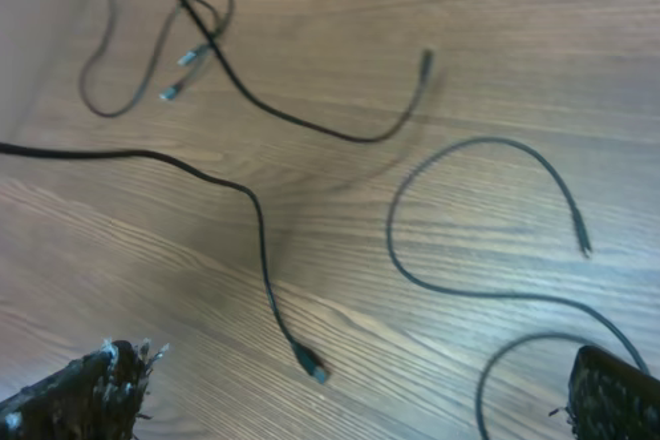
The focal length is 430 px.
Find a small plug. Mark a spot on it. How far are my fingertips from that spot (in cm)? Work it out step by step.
Where the fingertips would meet: at (361, 366), depth ≈ 9.5 cm
Small plug: at (308, 358), depth ≈ 41.4 cm
Ahead = object depth − fingertip depth = 41.4 − 9.5 = 31.9 cm
Right of the fingertips ≈ -5.2 cm
Down from the fingertips ≈ 10.9 cm
Straight-line distance = √(ahead² + right² + down²) = √(31.9² + (-5.2)² + 10.9²) = 34.1 cm
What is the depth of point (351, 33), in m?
0.523
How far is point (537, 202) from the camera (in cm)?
38.0
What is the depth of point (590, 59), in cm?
40.2
